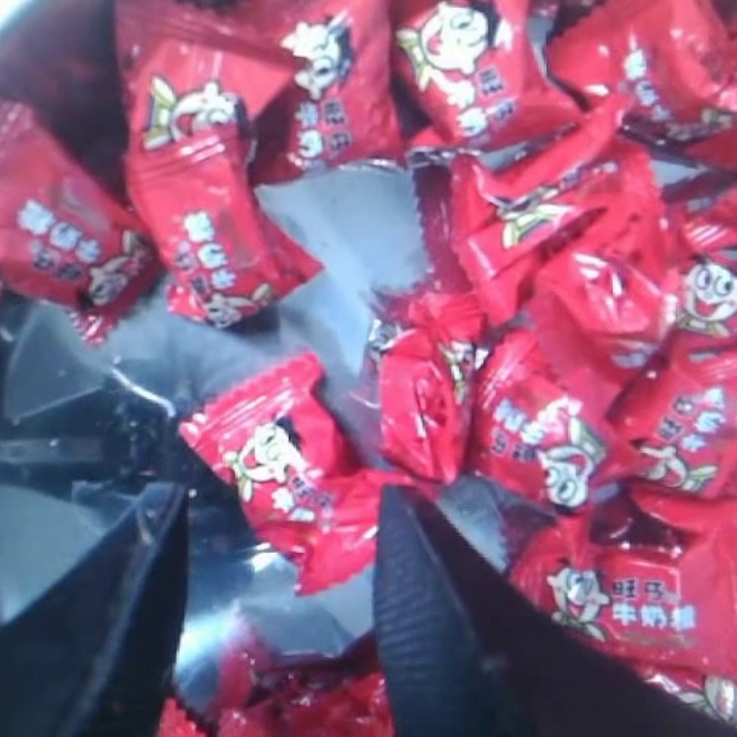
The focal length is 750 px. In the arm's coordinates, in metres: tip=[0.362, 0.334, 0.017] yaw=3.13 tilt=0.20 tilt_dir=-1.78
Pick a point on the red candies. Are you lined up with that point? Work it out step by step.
Red candies: at (271, 462)
Spot straight below the gripper: (284, 498)
Gap right in the image ≈ -0.002 m
Gap up in the image ≈ 0.006 m
Image right, in the arm's axes = (cos(yaw), sin(yaw)) = (cos(3.13), sin(3.13)) = (-1.000, 0.012)
Image up, in the arm's axes = (-sin(yaw), cos(yaw)) = (-0.012, -1.000)
Move = gap right × image right + gap up × image up = -0.002 × (-1.000, 0.012) + 0.006 × (-0.012, -1.000) = (0.002, -0.006) m
Target = tip + move = (0.362, 0.334) + (0.002, -0.006) = (0.364, 0.328) m
Distance to move = √(0.002² + (-0.006)²) = 0.006 m
Lined up (within 0.02 m)? 0.006 < 0.02, so yes
